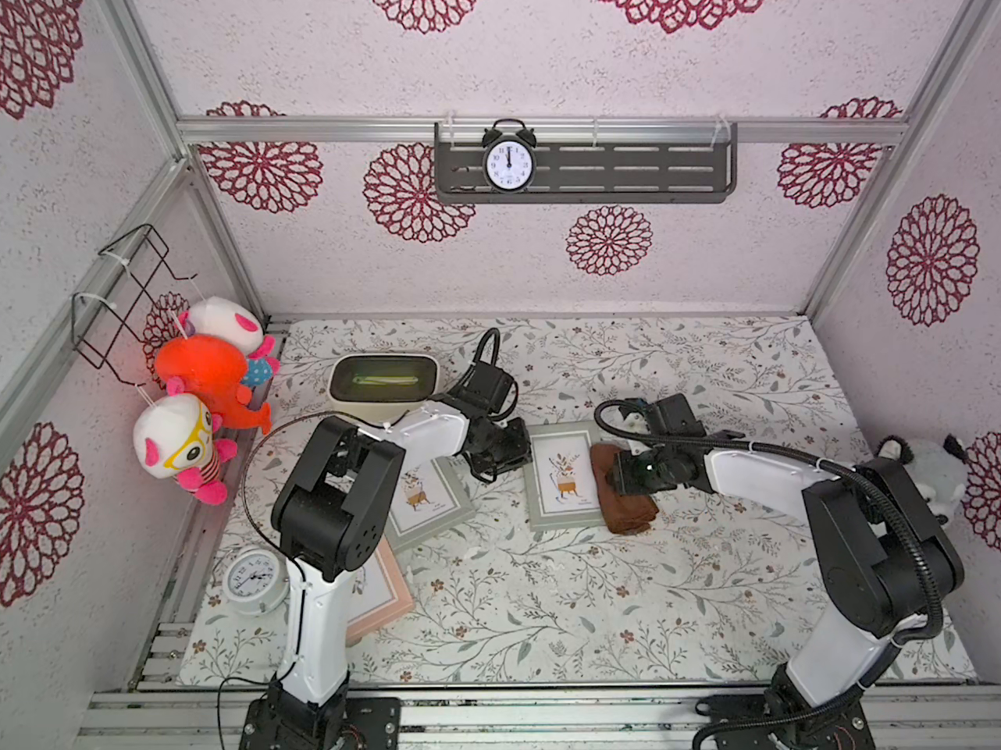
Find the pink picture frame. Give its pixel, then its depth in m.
(380, 595), 0.862 m
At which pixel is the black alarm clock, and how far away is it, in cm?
(508, 161), 91.3 cm
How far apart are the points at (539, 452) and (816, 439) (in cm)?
50.3
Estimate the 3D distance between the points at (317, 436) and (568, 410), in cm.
59.5
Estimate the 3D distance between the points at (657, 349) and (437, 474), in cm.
51.8
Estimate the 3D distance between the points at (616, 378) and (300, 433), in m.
0.603
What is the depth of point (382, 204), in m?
1.079
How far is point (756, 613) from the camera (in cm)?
85.6
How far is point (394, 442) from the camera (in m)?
0.585
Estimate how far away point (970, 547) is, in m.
0.858
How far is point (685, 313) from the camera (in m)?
1.265
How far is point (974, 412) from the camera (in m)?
0.855
